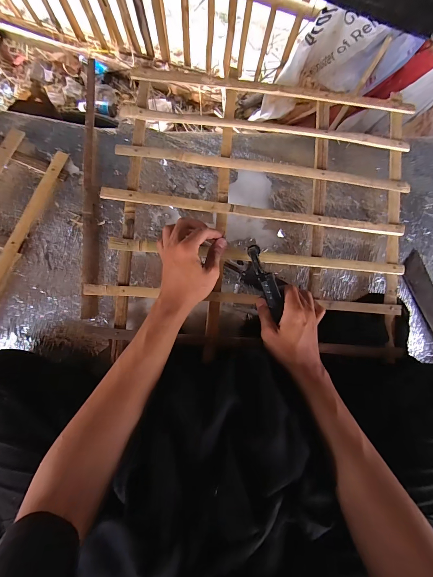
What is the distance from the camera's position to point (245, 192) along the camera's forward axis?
1.771 ft

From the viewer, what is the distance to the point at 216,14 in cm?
127.3

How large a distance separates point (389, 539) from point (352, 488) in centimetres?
5.1

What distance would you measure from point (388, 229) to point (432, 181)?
0.662 ft

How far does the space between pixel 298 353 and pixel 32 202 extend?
524 mm

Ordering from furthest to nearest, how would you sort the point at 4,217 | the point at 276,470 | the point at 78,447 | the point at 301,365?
the point at 4,217 > the point at 301,365 > the point at 276,470 > the point at 78,447

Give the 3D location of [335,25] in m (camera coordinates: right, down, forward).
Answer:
(0.324, -0.716, 0.779)

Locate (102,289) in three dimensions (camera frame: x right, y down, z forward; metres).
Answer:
(-0.180, 0.002, 0.453)

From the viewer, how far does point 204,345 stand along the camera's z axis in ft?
1.465

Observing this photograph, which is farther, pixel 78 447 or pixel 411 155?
pixel 411 155

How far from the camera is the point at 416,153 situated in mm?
626

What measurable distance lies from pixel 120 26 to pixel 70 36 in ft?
1.190

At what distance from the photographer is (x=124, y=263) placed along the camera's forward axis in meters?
0.468

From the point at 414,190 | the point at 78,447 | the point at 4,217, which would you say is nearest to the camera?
the point at 78,447

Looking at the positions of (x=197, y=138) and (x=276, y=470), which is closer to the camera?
(x=276, y=470)

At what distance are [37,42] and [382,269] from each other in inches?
72.68

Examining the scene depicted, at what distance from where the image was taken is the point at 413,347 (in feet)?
1.779

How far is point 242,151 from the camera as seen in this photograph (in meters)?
0.570

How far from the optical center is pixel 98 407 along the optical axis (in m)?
0.319

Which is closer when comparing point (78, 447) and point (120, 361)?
point (78, 447)

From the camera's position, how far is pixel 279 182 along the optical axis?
538mm

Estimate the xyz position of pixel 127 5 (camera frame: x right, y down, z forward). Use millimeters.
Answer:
(-362, -1149, 1159)

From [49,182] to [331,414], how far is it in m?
0.596
